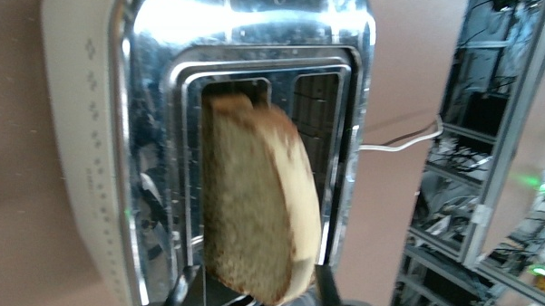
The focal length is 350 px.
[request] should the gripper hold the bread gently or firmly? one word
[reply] gently
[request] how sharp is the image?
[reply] a bit blurry
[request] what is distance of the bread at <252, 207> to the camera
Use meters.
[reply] 0.162 m
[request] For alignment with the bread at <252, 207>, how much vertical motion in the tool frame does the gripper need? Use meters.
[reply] up by 0.035 m
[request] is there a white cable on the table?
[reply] yes, there is
